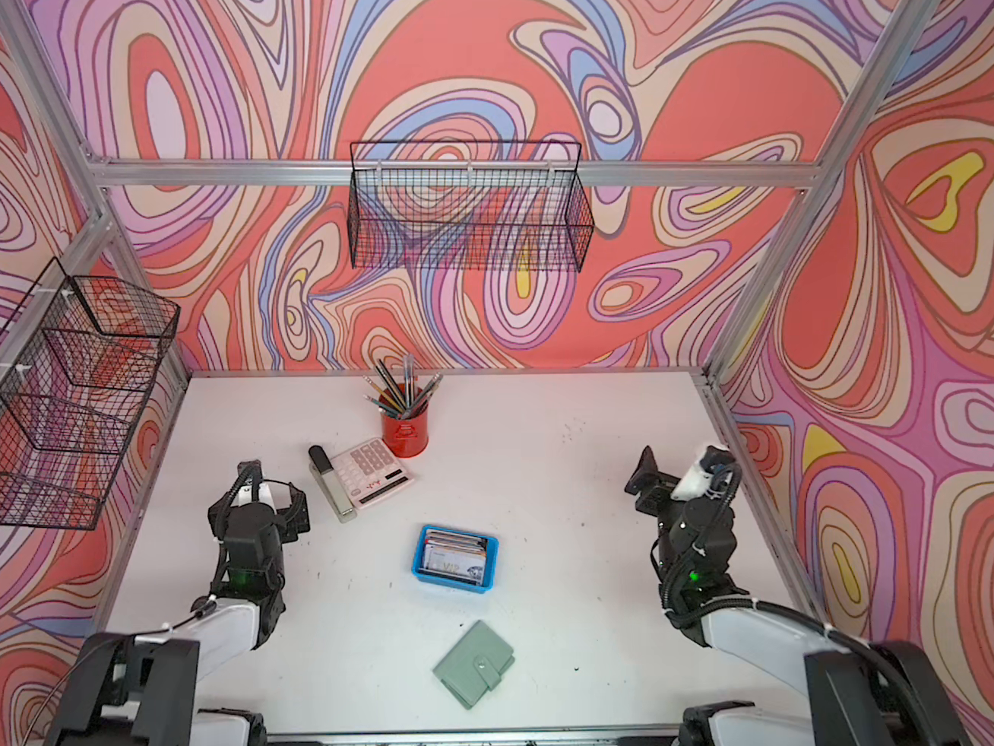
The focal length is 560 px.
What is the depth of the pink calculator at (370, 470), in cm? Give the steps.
Physical span ≈ 12.3 cm
Edge pixels: (342, 485), (399, 456)
Span in pixels = √((399 - 342)² + (485 - 456)²) = 64 px
Depth = focal length × physical span / span in pixels = 560 × 12.3 / 64 = 107.6 cm
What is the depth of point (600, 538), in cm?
98.2
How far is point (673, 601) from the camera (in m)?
0.68
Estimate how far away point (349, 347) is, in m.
1.24
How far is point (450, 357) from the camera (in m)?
1.27
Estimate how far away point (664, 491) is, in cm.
77.5
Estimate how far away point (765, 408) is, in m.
1.11
